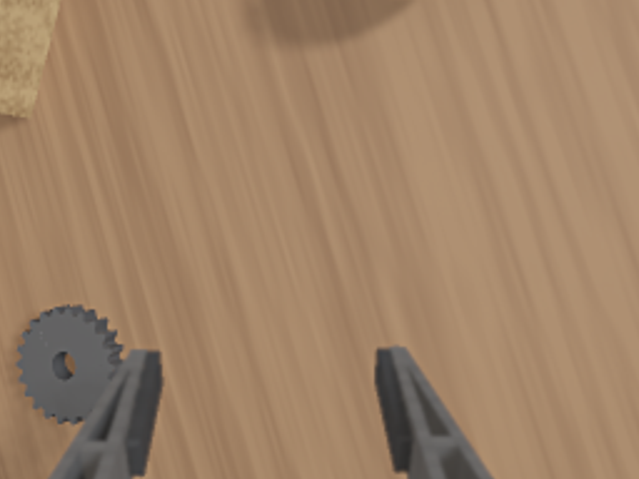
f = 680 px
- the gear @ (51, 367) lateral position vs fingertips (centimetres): 7.2 to the left
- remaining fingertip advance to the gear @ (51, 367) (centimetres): 9.6
